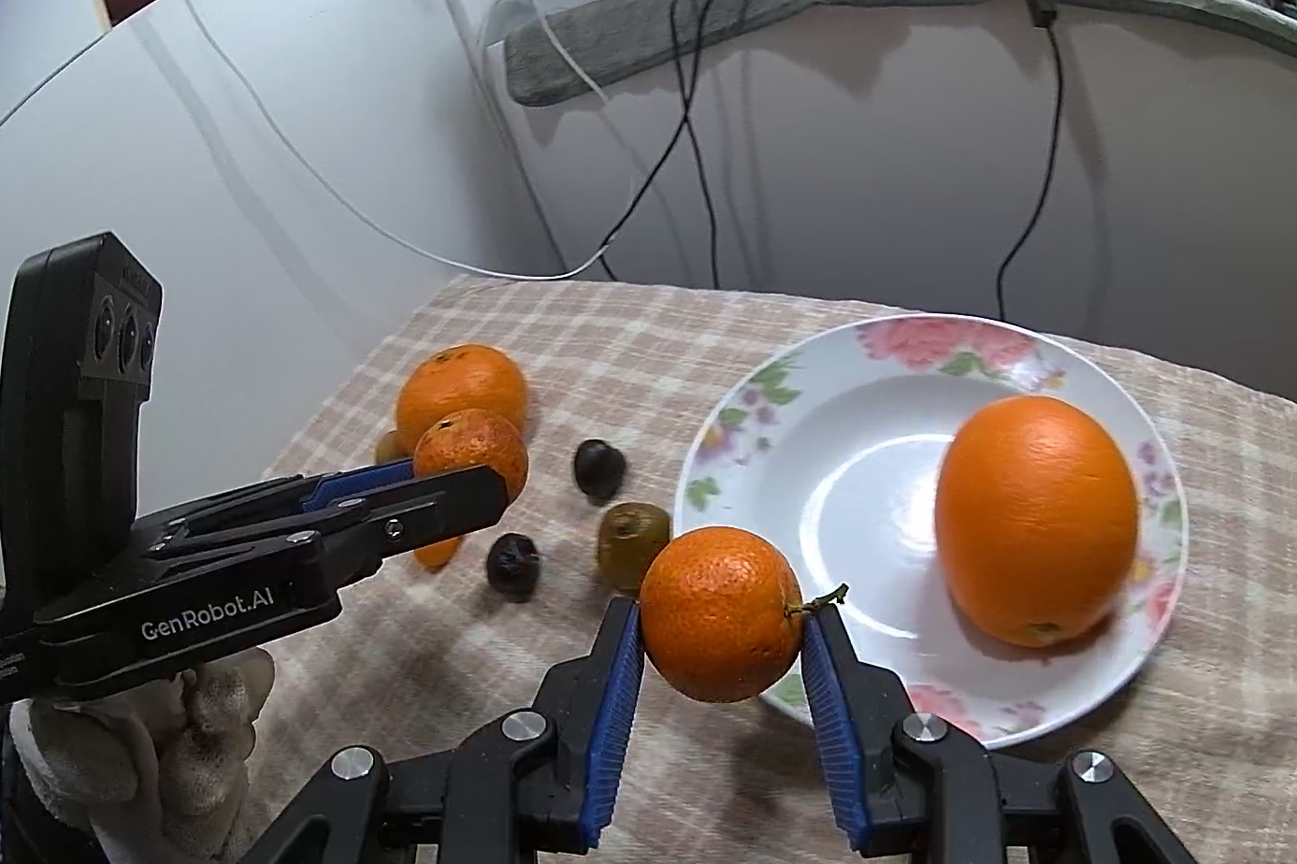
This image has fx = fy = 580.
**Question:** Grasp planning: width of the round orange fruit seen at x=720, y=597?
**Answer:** 3.3 centimeters

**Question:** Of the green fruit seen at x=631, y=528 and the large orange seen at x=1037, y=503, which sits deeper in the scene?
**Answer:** the green fruit

